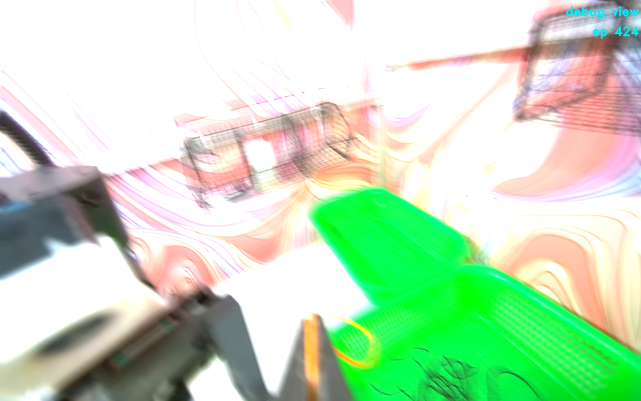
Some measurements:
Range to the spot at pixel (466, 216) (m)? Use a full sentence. In this image, the depth of the spot at pixel (466, 216) is roughly 0.541 m.
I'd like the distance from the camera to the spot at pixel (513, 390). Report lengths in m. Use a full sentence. The range from the camera to the spot at pixel (513, 390) is 0.340 m.
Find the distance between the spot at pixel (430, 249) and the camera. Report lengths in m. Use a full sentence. The estimated depth of the spot at pixel (430, 249) from the camera is 0.579 m.
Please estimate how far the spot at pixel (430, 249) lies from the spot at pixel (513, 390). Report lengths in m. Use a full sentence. In the real scene, the spot at pixel (430, 249) and the spot at pixel (513, 390) are separated by 0.282 m, point to point.
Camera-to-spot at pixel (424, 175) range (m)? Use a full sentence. From the viewpoint of this photo, the spot at pixel (424, 175) is 0.628 m away.
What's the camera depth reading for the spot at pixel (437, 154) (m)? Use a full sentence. The range from the camera to the spot at pixel (437, 154) is 0.571 m.
